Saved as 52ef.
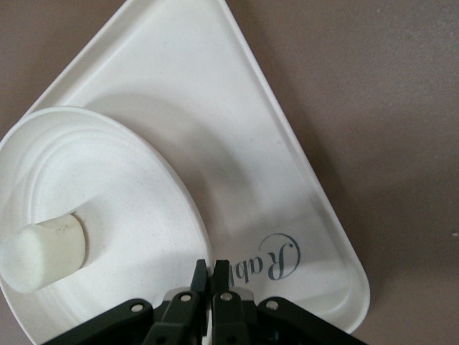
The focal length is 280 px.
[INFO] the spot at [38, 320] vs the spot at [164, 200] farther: the spot at [38, 320]
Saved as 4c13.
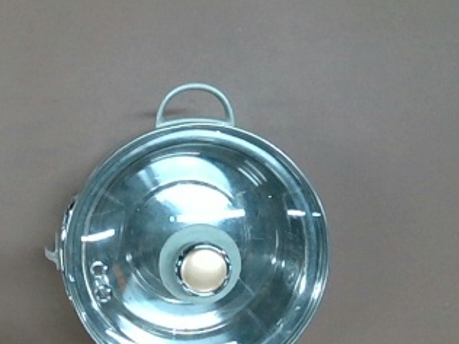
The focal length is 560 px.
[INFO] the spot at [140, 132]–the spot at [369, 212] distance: 10.9 inches
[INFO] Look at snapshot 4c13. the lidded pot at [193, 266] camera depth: 17.7 inches
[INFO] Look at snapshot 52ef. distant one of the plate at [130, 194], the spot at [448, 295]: the plate at [130, 194]
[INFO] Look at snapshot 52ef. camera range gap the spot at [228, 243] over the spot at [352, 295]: 1.0 inches
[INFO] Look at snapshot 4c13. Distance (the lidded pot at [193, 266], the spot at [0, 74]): 12.6 inches
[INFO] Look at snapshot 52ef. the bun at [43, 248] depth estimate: 6.5 inches
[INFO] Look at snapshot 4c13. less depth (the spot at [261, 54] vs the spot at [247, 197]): the spot at [247, 197]
